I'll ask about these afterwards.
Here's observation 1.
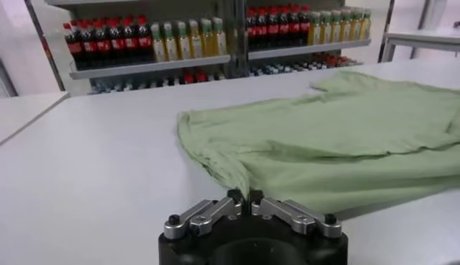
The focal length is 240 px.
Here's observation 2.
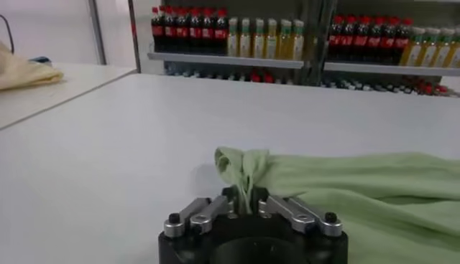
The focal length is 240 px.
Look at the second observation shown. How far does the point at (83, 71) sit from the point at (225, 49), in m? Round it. 0.8
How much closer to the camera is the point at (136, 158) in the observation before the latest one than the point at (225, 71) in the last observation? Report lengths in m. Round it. 1.2
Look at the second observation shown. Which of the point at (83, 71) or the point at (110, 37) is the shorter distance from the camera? point at (83, 71)
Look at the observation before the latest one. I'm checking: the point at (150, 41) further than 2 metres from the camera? nope
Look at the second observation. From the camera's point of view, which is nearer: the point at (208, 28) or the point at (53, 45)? point at (208, 28)
